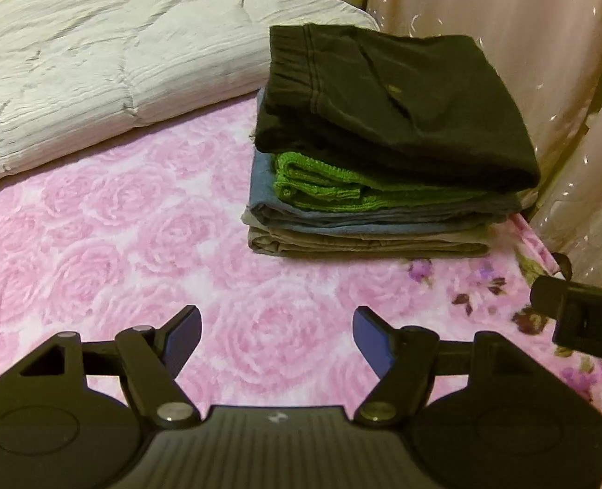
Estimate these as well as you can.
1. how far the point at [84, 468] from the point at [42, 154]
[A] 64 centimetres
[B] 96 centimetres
A
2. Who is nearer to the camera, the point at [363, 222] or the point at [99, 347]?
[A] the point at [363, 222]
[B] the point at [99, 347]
B
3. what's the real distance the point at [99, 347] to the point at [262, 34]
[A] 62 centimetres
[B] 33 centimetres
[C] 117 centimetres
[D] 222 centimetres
A
